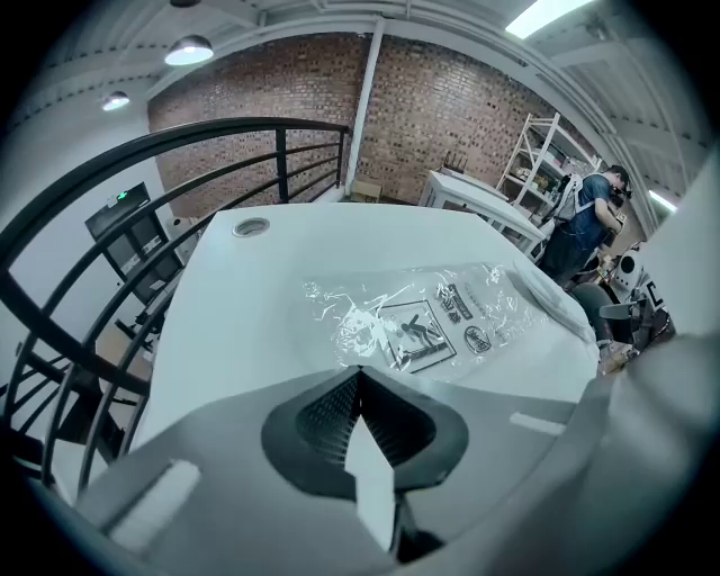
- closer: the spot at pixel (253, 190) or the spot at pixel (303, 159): spot at pixel (253, 190)
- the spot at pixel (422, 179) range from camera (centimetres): 215
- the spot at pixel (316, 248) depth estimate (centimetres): 24
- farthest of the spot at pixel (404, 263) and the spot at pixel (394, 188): spot at pixel (394, 188)
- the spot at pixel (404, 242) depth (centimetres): 30
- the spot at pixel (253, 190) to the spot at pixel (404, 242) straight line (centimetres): 102
